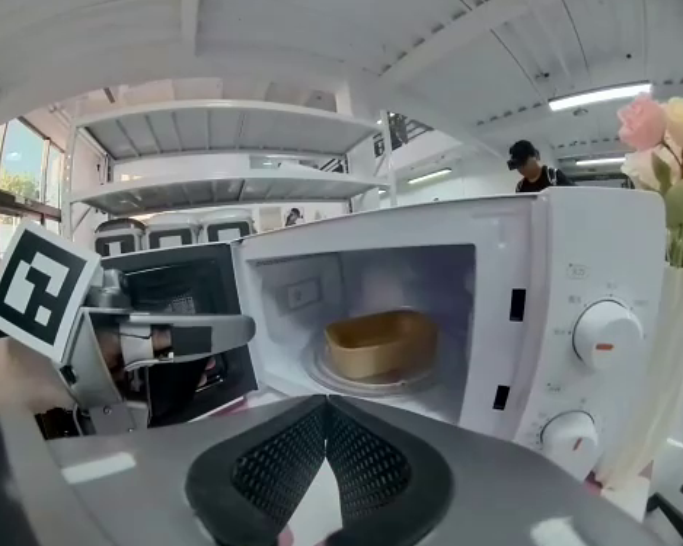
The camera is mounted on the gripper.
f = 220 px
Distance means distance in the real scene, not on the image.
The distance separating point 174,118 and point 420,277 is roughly 147.9 cm.
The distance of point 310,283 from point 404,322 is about 20.3 cm.
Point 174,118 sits 91.2 cm from the camera.
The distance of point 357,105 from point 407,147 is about 271.1 cm.
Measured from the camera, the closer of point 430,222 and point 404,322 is point 430,222.
